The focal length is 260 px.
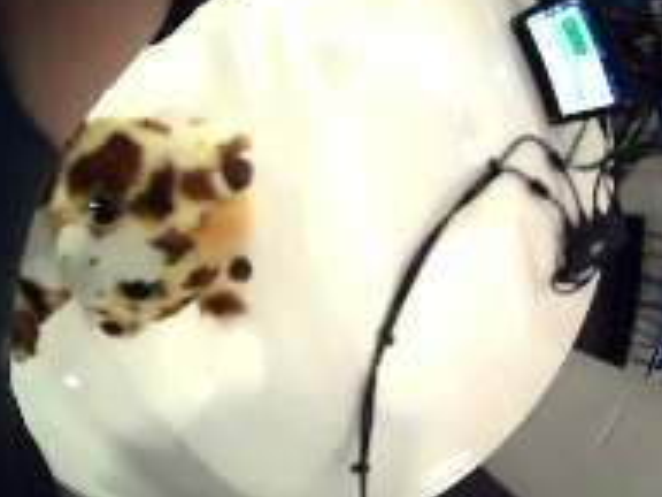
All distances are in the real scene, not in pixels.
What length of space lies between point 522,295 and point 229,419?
249 millimetres

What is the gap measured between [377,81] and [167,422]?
27.7 cm

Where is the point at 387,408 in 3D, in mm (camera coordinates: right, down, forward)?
(41, 117, 172)

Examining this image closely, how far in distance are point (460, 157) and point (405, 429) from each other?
0.202 metres

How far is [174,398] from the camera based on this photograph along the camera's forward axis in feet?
0.492

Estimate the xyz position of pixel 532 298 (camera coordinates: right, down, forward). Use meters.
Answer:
(0.183, 0.052, 0.201)

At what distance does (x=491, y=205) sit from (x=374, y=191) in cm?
9.3

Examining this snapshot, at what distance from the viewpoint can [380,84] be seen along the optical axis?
13.5 centimetres

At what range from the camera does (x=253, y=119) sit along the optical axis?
13.1cm

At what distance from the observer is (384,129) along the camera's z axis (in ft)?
0.459

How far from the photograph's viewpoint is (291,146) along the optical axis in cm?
13.5

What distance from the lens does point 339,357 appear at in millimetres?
158

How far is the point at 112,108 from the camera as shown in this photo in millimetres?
116

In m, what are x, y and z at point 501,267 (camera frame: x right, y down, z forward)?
(0.131, 0.018, 0.181)

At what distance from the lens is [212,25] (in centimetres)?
11.7

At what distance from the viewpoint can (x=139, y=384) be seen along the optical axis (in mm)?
142

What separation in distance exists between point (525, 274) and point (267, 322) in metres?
0.208

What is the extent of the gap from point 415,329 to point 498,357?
4.04 inches
